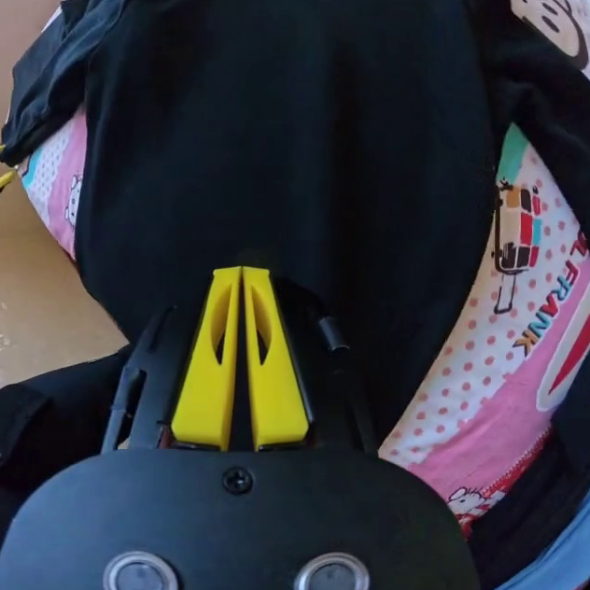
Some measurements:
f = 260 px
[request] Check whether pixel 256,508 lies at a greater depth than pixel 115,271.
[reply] No
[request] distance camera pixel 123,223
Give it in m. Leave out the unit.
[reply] 0.263
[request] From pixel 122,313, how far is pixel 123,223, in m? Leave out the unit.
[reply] 0.122
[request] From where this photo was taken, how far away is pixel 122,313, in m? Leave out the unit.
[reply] 0.298
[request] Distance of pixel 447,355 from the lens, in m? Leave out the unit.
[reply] 0.234
